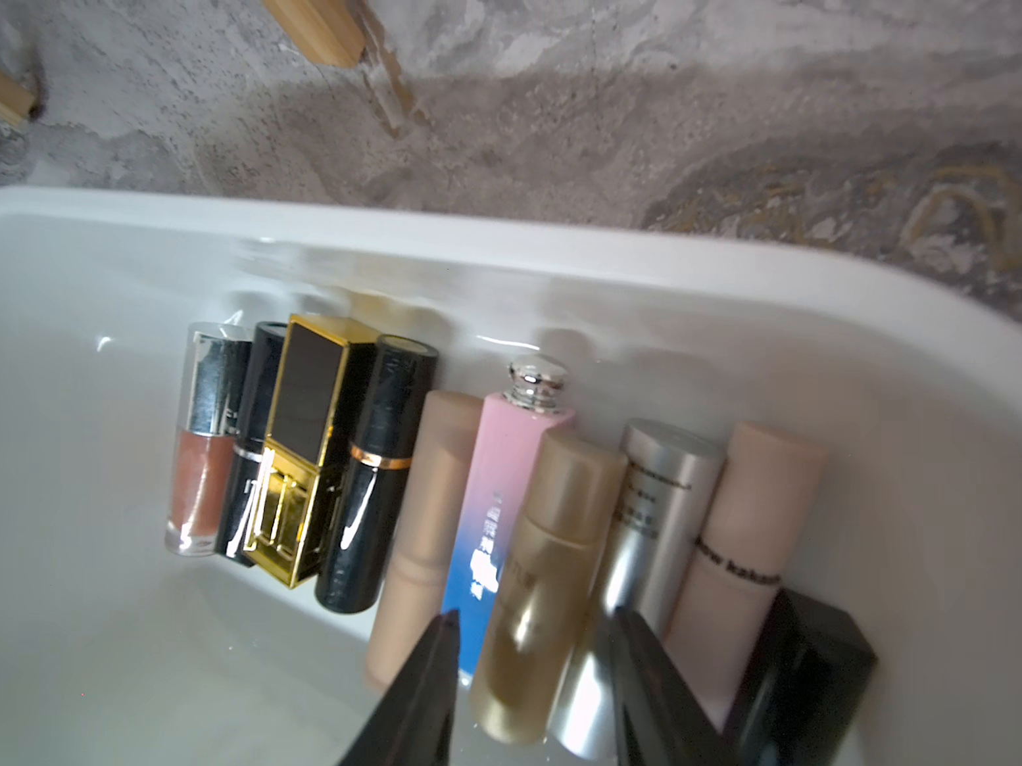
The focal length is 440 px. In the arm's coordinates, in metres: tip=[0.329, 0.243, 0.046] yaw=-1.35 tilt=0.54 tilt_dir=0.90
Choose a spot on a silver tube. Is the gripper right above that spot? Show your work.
Silver tube: pixel (658, 506)
Spot straight below the gripper: (547, 634)
Offset right in the picture ≈ 0.022 m
Offset up in the picture ≈ 0.027 m
Picture right, in the arm's axes = (cos(yaw), sin(yaw)) = (cos(-1.35), sin(-1.35)) = (0.219, -0.976)
Picture up, in the arm's axes = (-sin(yaw), cos(yaw)) = (0.976, 0.219)
Move = offset right × picture right + offset up × picture up = 0.022 × (0.219, -0.976) + 0.027 × (0.976, 0.219) = (0.031, -0.016) m
New position = tip + move = (0.329, 0.243) + (0.031, -0.016) = (0.360, 0.227) m
Distance to move = √(0.031² + (-0.016)²) = 0.035 m
Lined up (within 0.02 m)? 0.035 ≥ 0.02, so no
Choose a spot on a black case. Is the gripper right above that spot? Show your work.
Black case: pixel (801, 682)
Spot straight below the gripper: (547, 634)
Offset right in the picture ≈ 0.051 m
Offset up in the picture ≈ -0.005 m
Picture right, in the arm's axes = (cos(yaw), sin(yaw)) = (cos(-1.35), sin(-1.35)) = (0.219, -0.976)
Picture up, in the arm's axes = (-sin(yaw), cos(yaw)) = (0.976, 0.219)
Move = offset right × picture right + offset up × picture up = 0.051 × (0.219, -0.976) + (-0.005) × (0.976, 0.219) = (0.006, -0.051) m
New position = tip + move = (0.329, 0.243) + (0.006, -0.051) = (0.335, 0.192) m
Distance to move = √(0.006² + (-0.051)²) = 0.051 m
Lined up (within 0.02 m)? 0.051 ≥ 0.02, so no
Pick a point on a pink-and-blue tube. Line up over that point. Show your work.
Pink-and-blue tube: pixel (501, 492)
Spot straight below the gripper: (547, 634)
Offset right in the picture ≈ -0.016 m
Offset up in the picture ≈ 0.026 m
Picture right, in the arm's axes = (cos(yaw), sin(yaw)) = (cos(-1.35), sin(-1.35)) = (0.219, -0.976)
Picture up, in the arm's axes = (-sin(yaw), cos(yaw)) = (0.976, 0.219)
Move = offset right × picture right + offset up × picture up = -0.016 × (0.219, -0.976) + 0.026 × (0.976, 0.219) = (0.022, 0.021) m
New position = tip + move = (0.329, 0.243) + (0.022, 0.021) = (0.351, 0.264) m
Distance to move = √(0.022² + 0.021²) = 0.030 m
Lined up before moving (within 0.02 m)? 0.030 ≥ 0.02, so no
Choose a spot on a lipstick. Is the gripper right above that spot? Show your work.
Lipstick: pixel (550, 546)
Spot straight below the gripper: (547, 634)
Offset right in the picture ≈ 0.000 m
Offset up in the picture ≈ 0.018 m
Picture right, in the arm's axes = (cos(yaw), sin(yaw)) = (cos(-1.35), sin(-1.35)) = (0.219, -0.976)
Picture up, in the arm's axes = (-sin(yaw), cos(yaw)) = (0.976, 0.219)
Move = offset right × picture right + offset up × picture up = 0.000 × (0.219, -0.976) + 0.018 × (0.976, 0.219) = (0.018, 0.004) m
New position = tip + move = (0.329, 0.243) + (0.018, 0.004) = (0.347, 0.247) m
Distance to move = √(0.018² + 0.004²) = 0.018 m
Lined up (within 0.02 m)? 0.018 < 0.02, so yes
